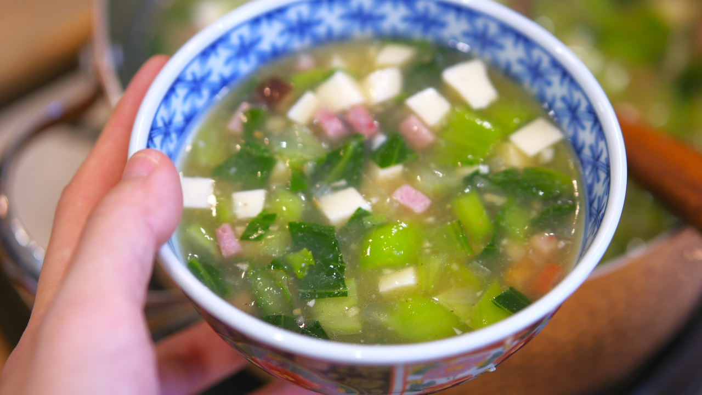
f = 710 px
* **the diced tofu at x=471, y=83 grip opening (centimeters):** 1.0
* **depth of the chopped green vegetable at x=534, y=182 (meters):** 0.170
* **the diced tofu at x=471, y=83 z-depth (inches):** 7.3
